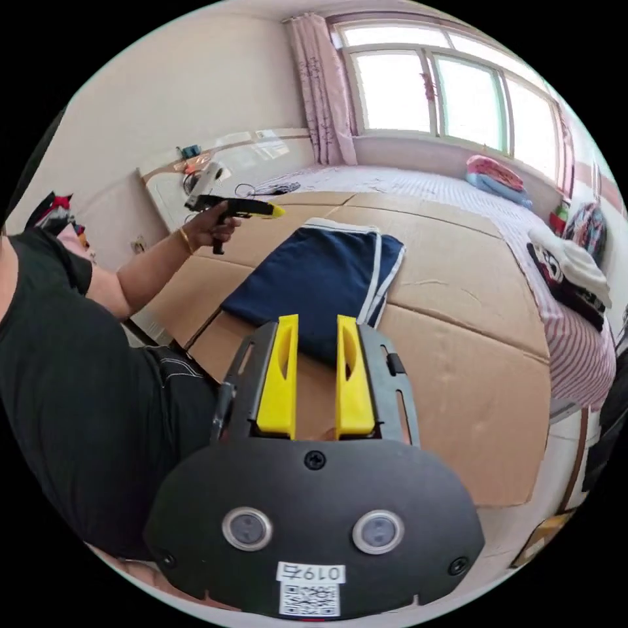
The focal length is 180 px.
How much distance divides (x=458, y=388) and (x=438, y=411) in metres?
0.062

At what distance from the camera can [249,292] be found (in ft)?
1.572

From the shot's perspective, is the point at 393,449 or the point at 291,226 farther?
the point at 291,226

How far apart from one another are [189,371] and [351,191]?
5.163 feet

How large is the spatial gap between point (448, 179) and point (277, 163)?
7.946 ft

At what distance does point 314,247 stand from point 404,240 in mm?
338

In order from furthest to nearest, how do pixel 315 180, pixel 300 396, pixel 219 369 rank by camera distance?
pixel 315 180
pixel 219 369
pixel 300 396

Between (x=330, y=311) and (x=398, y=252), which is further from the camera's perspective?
(x=398, y=252)

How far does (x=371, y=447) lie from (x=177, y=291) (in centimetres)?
84.3

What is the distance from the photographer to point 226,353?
40.7 centimetres

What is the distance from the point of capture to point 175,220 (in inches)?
50.84

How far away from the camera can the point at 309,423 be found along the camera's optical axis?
0.924 ft

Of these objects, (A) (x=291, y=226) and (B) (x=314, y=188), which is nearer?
(A) (x=291, y=226)

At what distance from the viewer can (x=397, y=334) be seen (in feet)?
1.177

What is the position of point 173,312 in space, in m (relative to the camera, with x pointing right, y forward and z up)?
(-0.512, 0.547, 0.021)

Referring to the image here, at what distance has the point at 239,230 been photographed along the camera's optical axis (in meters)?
0.916

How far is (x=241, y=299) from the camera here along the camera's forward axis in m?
0.469

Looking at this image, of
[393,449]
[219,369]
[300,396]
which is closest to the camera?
[393,449]

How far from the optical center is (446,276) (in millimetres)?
445

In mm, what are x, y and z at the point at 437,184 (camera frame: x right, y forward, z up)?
(1340, 1413, 1450)

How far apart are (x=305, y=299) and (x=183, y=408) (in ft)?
1.160

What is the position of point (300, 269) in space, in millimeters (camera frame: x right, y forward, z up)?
(-39, 506, 138)

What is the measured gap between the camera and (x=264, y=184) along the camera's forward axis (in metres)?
1.855
